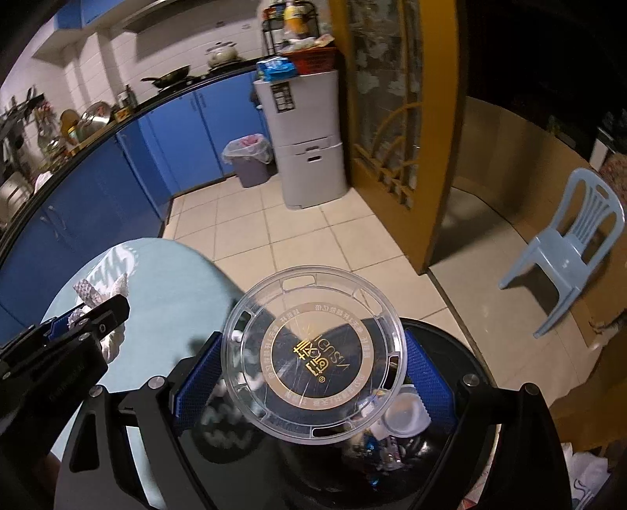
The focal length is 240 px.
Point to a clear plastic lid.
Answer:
(313, 353)

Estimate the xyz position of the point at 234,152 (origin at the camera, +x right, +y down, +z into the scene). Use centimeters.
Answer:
(-48.3, -69.2, 130.0)

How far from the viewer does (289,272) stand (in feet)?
0.409

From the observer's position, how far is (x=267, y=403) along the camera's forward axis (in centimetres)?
9.5

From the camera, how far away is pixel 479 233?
0.951 metres

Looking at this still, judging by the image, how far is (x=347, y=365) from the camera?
0.107m

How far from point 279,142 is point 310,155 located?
16.3 cm

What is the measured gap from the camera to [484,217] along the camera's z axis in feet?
3.322

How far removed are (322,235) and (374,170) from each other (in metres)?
0.389

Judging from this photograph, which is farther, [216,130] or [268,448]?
[216,130]

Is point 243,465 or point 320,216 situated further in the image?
point 320,216

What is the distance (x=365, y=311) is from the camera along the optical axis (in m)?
0.119

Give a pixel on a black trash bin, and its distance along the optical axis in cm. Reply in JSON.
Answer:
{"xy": [450, 345], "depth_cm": 18.9}

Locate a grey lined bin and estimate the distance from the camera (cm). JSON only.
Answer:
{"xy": [250, 161], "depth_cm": 134.9}

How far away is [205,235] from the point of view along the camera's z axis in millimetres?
1247

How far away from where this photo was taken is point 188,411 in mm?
65

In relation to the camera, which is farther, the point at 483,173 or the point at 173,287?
the point at 483,173

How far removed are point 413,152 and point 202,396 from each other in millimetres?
814

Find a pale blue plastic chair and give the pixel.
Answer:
(568, 251)

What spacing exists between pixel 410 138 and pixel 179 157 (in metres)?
1.488

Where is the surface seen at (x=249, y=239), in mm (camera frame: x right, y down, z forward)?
(-320, -131, 1166)
